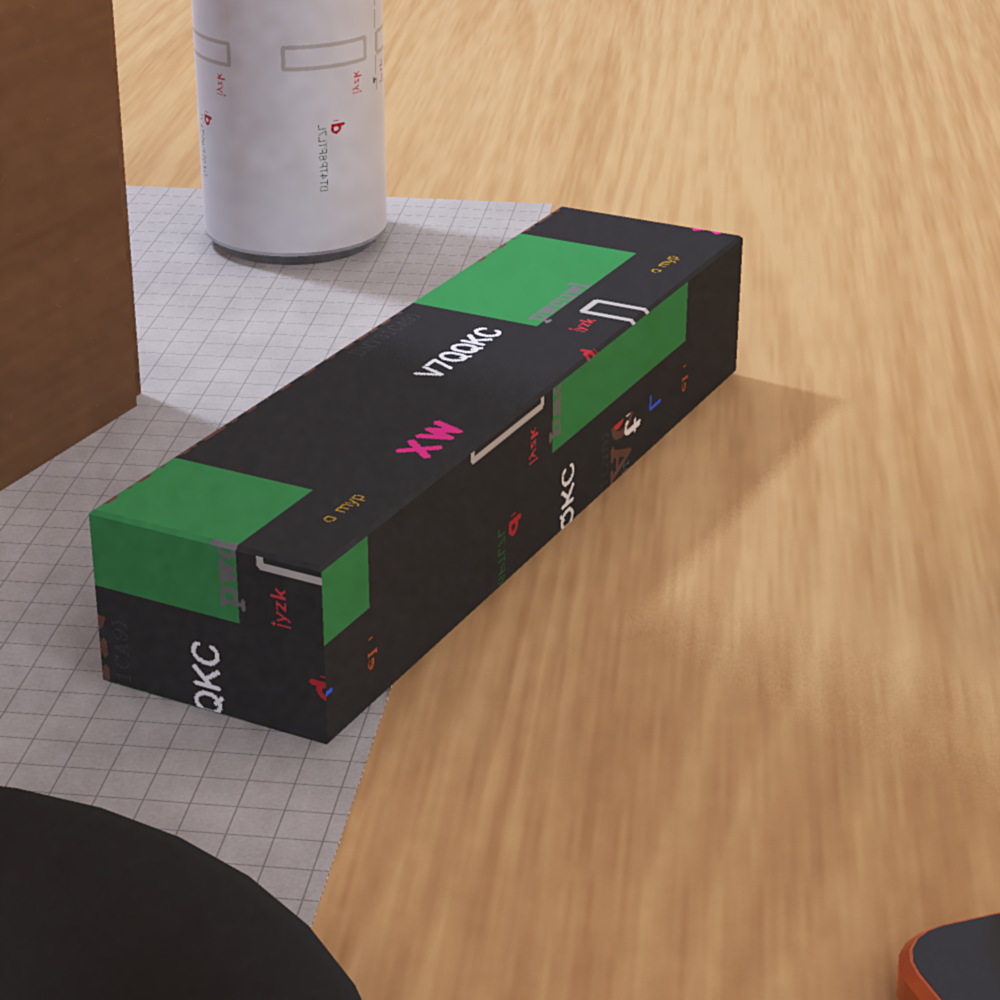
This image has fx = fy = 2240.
Input: Checking: how far is the box located at (410, 472) from my camera right now (mm)?
Output: 424 mm
Input: Which of these two is further from the camera: the surface at (197, 922), the surface at (440, 199)?
Output: the surface at (440, 199)
Input: please estimate depth for the surface at (854, 439)
In mm, please.
Output: 529 mm
Input: Looking at this photo, what's the depth of the surface at (601, 413) (mm)?
Output: 490 mm
Input: closest to cam between the surface at (154, 478) and the surface at (56, 118)?
Output: the surface at (154, 478)
Input: In this image, is the surface at (519, 585) over 200 mm away from the camera? Write 1 for yes and 0 for no.
Output: 1
Input: What is the distance between the box located at (410, 472) and the surface at (519, 585), measured point to point (mm)?
Output: 49 mm
